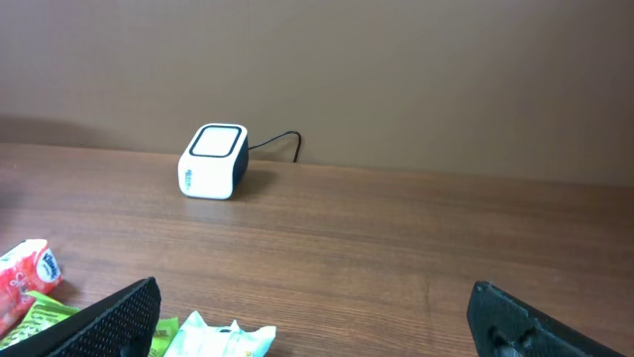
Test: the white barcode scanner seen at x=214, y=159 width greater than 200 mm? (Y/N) N
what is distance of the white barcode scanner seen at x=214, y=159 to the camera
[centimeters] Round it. 49
